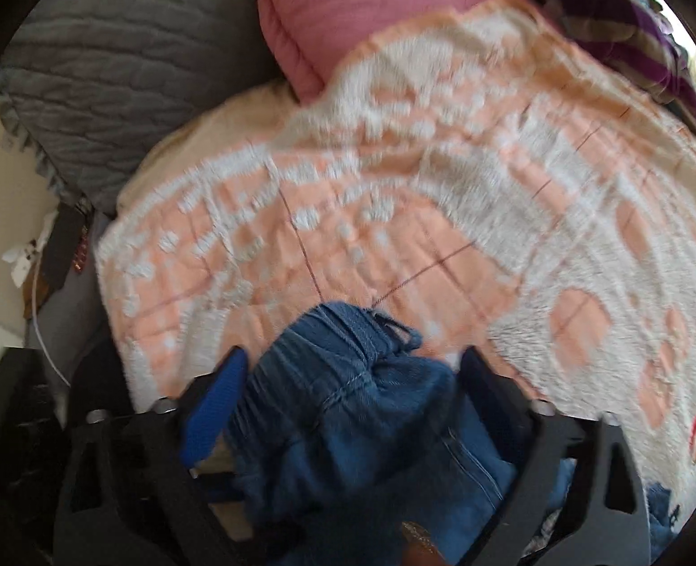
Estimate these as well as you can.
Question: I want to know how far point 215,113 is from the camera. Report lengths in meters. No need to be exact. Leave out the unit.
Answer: 0.28

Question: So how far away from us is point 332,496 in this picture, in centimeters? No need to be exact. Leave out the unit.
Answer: 8

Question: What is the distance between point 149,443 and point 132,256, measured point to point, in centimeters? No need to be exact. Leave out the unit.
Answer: 20

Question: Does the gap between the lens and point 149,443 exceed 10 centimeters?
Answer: no

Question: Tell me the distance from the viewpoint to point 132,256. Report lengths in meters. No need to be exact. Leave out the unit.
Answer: 0.18

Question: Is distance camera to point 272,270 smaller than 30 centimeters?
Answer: yes

